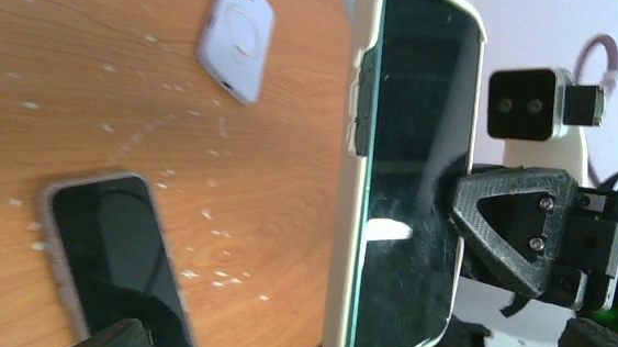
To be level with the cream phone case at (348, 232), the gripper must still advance 58 mm.
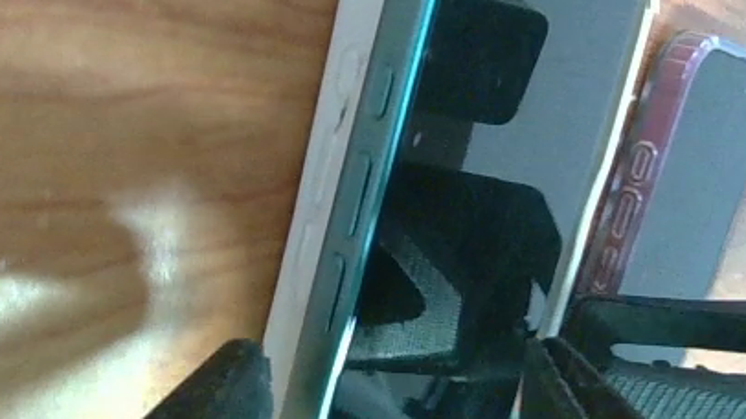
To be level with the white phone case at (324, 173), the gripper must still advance 20 mm.
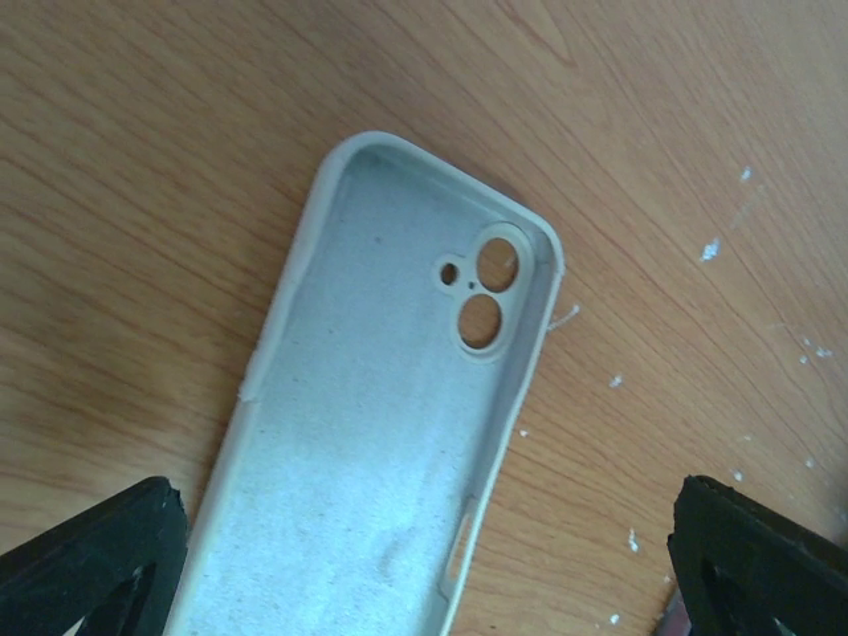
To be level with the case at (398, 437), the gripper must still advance 44 mm.
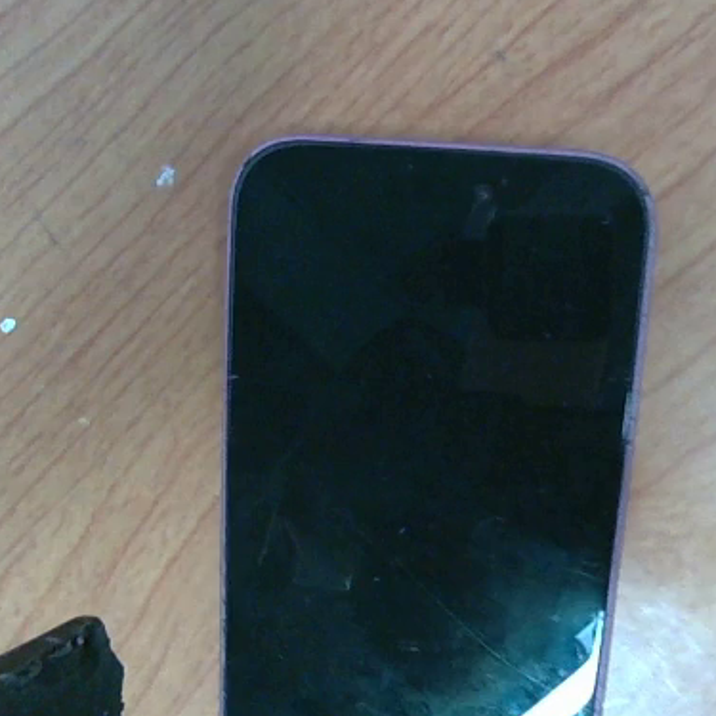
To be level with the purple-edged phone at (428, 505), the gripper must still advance 39 mm.
